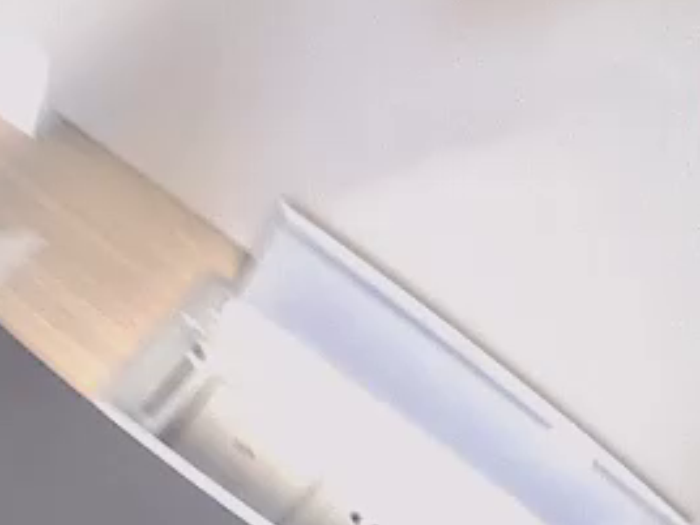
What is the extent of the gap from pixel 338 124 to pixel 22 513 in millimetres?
232

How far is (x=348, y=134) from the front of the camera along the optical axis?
0.335m

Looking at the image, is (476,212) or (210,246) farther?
(210,246)

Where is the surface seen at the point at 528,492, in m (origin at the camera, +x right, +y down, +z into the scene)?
(0.106, 0.129, 0.394)

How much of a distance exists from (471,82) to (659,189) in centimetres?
9.0

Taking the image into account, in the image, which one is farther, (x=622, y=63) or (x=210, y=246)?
(x=210, y=246)

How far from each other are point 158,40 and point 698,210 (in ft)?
0.893

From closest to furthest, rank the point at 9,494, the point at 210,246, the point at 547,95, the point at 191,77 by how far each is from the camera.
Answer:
1. the point at 547,95
2. the point at 9,494
3. the point at 191,77
4. the point at 210,246

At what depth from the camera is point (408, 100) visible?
1.011 ft

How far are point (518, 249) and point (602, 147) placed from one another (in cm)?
7.1

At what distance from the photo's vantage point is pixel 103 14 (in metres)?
0.358

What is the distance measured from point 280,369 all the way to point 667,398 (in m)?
0.220

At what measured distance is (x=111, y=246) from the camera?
0.406 m

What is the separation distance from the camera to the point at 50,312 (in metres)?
0.367

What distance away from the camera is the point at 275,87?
1.107 feet

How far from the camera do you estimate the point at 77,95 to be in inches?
16.01

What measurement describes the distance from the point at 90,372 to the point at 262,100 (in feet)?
0.525

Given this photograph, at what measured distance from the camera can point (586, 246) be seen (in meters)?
0.307

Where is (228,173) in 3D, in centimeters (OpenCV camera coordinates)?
(-6.3, -4.7, 38.7)

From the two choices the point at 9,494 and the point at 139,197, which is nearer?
the point at 9,494

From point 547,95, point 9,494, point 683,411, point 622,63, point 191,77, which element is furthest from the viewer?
point 191,77

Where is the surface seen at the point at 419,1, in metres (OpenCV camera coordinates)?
(0.030, -0.104, 0.275)

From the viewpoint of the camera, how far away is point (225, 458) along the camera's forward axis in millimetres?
453
